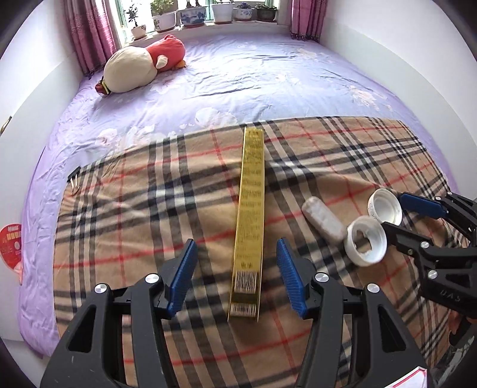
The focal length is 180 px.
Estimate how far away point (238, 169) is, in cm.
15.6
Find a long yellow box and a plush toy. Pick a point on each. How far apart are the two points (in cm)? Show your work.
Long yellow box: at (249, 221), depth: about 12.0 cm
Plush toy: at (143, 67), depth: about 66.2 cm
Gap in the image plane: about 82.2 cm
Depth gap = 66.2 - 12.0 = 54.2 cm
Total distance = sqrt(gap in the image plane^2 + depth gap^2) = sqrt(82.2^2 + 54.2^2) = 98.5 cm
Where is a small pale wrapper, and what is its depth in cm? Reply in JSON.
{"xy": [322, 218], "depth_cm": 12.8}
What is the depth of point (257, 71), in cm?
78.8
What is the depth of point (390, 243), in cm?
11.8
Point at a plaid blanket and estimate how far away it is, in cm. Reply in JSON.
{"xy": [148, 209], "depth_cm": 14.2}
